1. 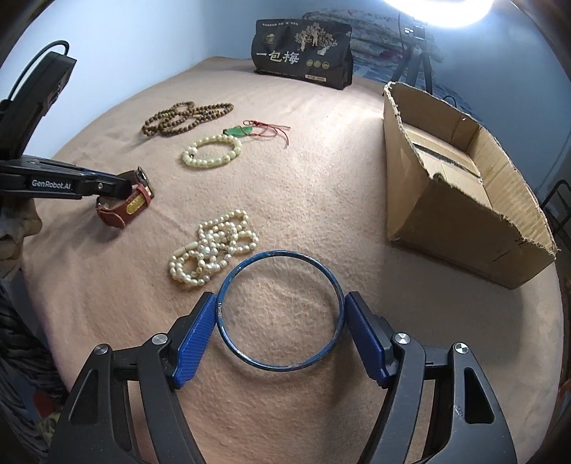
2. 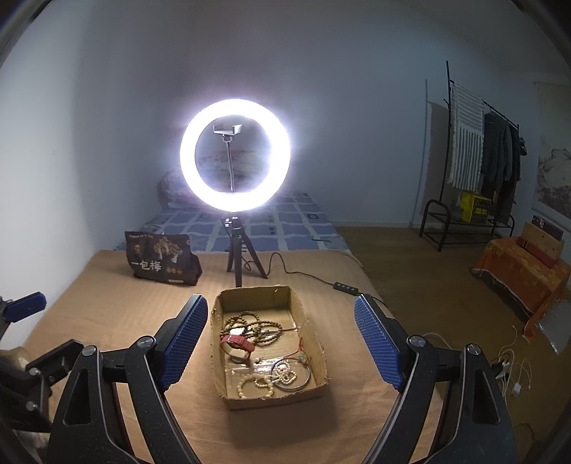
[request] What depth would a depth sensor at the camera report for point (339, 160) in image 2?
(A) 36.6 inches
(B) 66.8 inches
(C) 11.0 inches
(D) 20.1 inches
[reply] B
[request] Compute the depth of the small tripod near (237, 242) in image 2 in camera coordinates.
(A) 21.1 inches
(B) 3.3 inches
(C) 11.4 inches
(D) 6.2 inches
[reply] A
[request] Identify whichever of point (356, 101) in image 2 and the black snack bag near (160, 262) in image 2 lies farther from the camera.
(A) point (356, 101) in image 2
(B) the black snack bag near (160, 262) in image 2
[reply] A
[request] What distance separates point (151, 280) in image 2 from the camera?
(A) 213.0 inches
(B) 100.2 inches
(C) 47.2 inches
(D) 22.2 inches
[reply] D
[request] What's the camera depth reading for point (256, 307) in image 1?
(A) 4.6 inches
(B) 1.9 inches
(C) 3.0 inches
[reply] A
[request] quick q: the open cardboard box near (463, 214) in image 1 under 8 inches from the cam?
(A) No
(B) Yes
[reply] B
